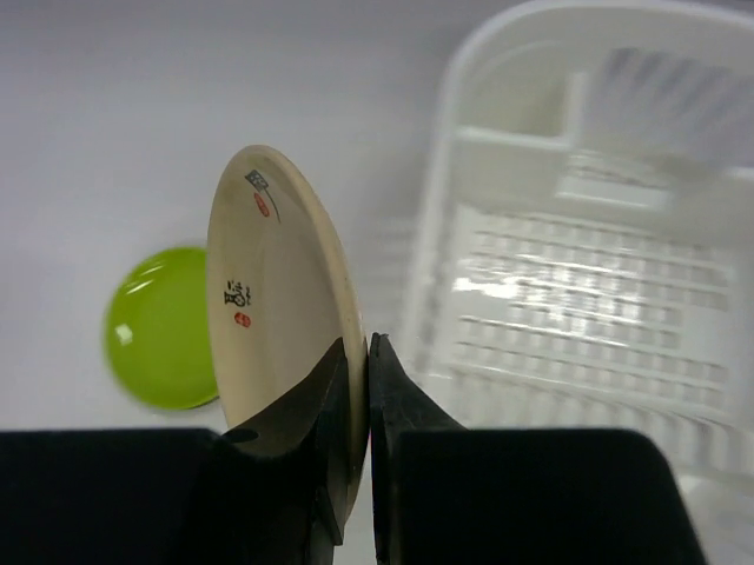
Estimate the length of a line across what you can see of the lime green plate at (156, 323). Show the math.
Real size ≈ 15.0 cm
Opposite edges: (151, 257), (165, 407)
Size in pixels = √((165 - 151)² + (407 - 257)²) = 151 px
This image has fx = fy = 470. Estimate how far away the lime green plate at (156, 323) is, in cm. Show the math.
Distance from the camera = focal length × real size / size in pixels = 470 × 15.0 / 151 = 46.7 cm
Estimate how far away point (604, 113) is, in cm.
39.0
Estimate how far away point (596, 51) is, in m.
0.347
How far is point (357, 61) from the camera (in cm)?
52.1
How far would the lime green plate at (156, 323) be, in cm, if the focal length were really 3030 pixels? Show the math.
Distance from the camera = focal length × real size / size in pixels = 3030 × 15.0 / 151 = 301.0 cm
